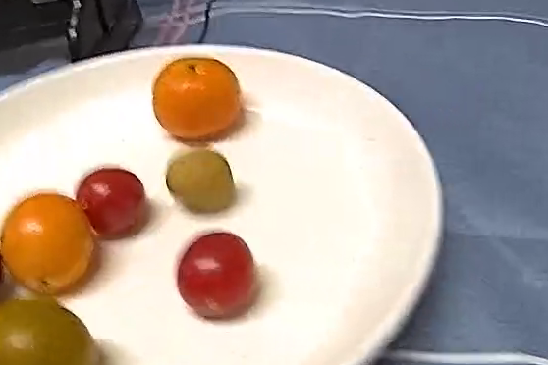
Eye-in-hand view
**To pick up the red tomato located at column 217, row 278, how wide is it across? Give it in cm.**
around 2.7 cm

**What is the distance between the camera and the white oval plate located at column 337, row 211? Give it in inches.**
around 9.8 in

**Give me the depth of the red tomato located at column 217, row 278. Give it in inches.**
around 8.2 in

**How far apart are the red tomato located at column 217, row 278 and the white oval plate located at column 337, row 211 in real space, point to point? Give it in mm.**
around 71 mm

